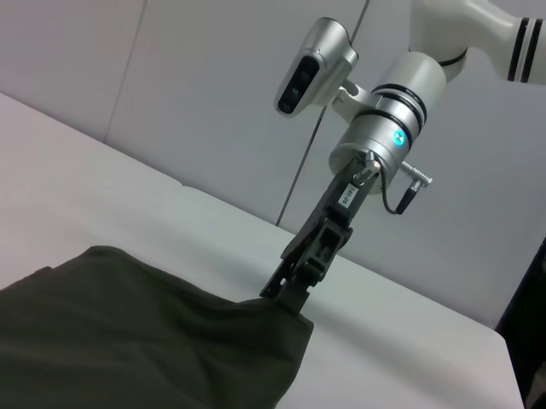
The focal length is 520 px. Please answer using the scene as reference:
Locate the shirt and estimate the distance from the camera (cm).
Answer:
(154, 342), 42.5 cm

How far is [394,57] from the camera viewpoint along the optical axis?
79.9 cm

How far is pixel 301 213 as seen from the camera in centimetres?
88.0

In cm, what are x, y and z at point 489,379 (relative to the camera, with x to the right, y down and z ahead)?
(25.8, 20.0, 60.9)

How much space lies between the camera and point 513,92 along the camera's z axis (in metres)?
0.76

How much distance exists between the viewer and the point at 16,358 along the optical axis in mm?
350

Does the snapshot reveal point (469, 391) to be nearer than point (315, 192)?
Yes

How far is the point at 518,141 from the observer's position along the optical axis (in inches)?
30.19

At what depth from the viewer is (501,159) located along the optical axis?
30.59 inches

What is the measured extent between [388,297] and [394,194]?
170 millimetres

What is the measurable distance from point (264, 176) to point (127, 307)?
0.47 m

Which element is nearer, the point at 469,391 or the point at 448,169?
the point at 469,391

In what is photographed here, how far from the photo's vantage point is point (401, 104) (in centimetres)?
49.3

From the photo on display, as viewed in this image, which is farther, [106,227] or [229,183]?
[229,183]

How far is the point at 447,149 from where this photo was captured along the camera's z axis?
2.608 ft

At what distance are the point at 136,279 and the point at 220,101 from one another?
47.9 centimetres

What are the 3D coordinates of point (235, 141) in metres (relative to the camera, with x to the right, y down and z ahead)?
(-0.055, -0.116, 0.897)

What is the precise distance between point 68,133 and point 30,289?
586 millimetres
